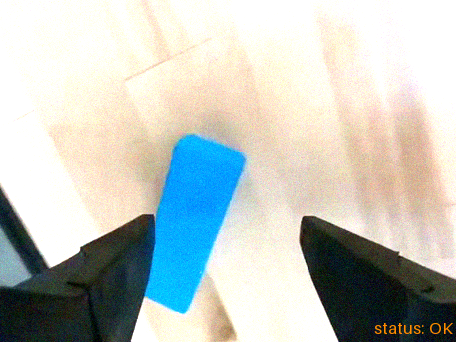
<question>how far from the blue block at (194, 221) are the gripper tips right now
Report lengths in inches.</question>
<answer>0.6 in.</answer>
